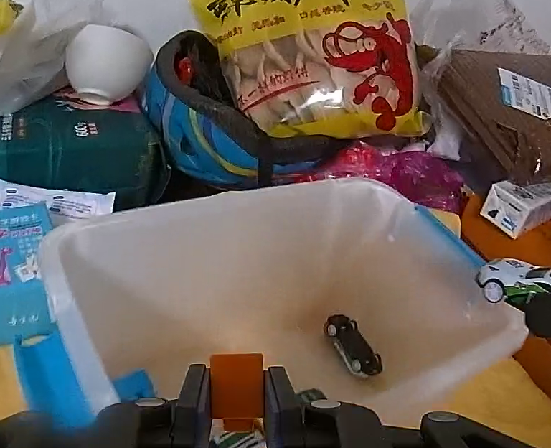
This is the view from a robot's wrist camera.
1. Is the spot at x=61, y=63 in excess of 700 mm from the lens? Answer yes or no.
No
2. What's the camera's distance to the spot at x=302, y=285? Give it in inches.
17.9 in
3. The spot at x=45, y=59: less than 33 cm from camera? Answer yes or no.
No
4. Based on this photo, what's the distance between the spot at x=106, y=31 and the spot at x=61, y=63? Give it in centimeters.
6.5 cm
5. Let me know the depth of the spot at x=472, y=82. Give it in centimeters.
57.3 cm
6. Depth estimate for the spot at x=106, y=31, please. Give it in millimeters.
514 mm
